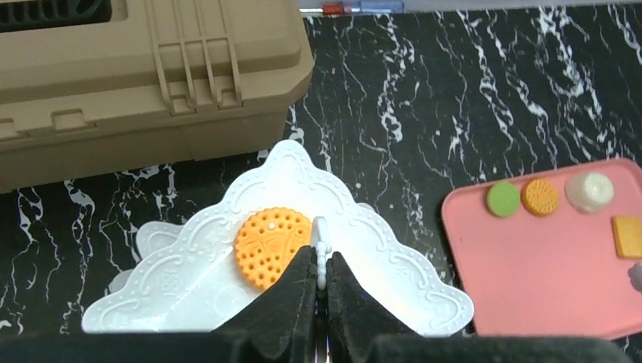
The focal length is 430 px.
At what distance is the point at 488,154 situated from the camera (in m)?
0.58

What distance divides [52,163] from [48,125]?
11.7 centimetres

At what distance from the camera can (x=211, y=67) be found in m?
0.34

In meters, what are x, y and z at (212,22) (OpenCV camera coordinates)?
(-0.084, -0.122, 0.342)

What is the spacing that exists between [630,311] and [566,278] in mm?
92

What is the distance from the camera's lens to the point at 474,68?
627 mm

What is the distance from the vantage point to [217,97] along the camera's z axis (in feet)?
1.16

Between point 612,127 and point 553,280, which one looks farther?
point 612,127

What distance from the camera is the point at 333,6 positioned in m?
0.63

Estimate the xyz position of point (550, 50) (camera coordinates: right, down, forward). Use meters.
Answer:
(0.347, -0.198, 0.655)

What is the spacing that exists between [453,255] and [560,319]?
0.15 meters

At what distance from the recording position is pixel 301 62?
1.217 ft

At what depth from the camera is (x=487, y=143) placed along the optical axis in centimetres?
58.7

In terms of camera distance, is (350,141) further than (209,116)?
Yes

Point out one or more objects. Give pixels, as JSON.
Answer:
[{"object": "orange biscuit", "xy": [269, 246]}]

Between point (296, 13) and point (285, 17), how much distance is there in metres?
0.03

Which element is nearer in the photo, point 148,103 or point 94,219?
point 148,103

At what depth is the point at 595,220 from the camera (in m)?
0.56
